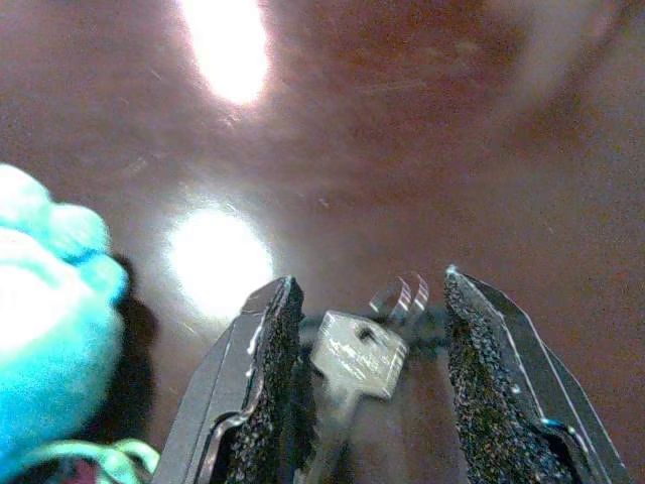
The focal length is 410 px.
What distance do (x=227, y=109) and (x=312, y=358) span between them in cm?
12.6

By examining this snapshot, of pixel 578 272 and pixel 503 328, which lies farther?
pixel 578 272

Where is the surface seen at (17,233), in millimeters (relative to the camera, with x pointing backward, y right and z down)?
(-118, -90, -2)

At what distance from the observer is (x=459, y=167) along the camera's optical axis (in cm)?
16.7

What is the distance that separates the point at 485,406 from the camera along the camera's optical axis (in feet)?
0.26

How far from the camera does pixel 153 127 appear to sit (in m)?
0.19

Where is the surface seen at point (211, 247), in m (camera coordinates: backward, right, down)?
(-0.148, -0.042, 0.002)

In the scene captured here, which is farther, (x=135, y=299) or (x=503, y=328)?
(x=135, y=299)

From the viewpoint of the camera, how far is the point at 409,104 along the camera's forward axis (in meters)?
0.19

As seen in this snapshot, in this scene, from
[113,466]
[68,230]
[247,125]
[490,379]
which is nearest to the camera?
[490,379]

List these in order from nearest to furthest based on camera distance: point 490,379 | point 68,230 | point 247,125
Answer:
point 490,379
point 68,230
point 247,125

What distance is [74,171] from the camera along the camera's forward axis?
171 millimetres

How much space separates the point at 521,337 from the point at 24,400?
0.360ft

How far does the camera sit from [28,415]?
95 millimetres

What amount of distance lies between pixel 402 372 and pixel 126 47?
220 mm

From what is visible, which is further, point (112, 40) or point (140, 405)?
point (112, 40)

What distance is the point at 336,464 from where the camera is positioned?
108mm

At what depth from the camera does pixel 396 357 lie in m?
0.12

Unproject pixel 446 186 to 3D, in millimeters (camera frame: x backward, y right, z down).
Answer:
(-161, 47, -22)

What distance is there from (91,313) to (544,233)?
0.15m

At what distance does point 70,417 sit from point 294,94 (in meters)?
0.16

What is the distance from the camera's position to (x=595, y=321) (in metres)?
0.13
